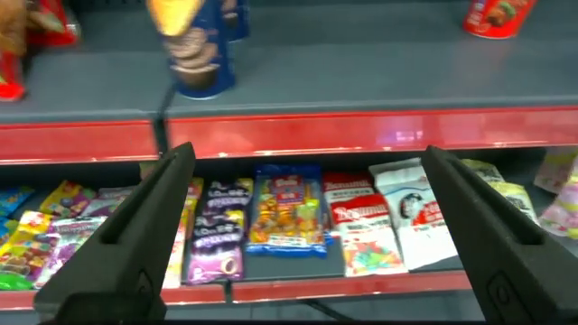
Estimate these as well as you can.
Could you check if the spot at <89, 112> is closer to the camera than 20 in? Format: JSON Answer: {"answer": true}
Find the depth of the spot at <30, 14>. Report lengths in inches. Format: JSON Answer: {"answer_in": 14.5}
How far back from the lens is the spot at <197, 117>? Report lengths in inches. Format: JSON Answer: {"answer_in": 11.1}
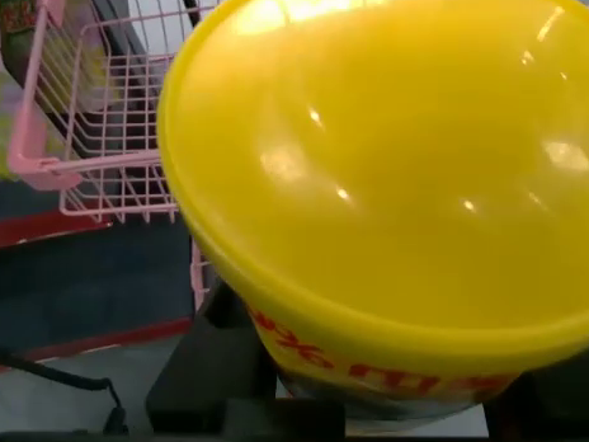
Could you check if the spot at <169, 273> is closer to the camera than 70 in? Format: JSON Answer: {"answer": true}
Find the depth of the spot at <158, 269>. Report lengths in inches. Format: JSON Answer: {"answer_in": 37.8}
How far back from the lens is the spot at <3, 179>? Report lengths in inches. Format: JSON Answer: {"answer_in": 24.2}
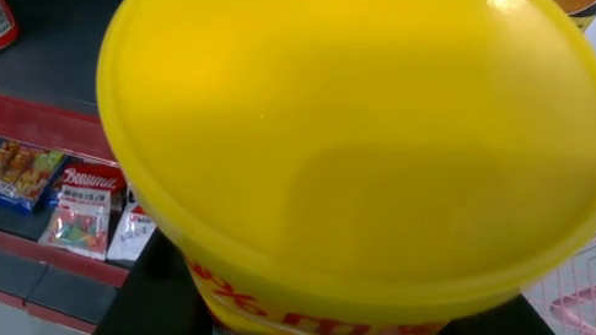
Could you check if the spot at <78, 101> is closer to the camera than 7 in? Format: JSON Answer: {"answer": false}
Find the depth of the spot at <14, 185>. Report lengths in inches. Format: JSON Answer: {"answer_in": 27.1}
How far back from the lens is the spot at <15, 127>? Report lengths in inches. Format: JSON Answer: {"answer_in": 12.9}
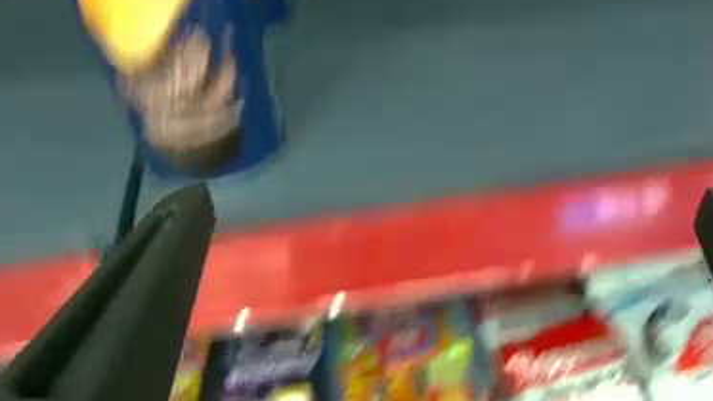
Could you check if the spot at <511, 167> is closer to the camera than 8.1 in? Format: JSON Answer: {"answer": false}
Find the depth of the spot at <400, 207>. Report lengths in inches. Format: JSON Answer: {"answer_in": 10.0}
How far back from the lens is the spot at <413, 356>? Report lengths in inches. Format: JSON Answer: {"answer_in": 24.1}
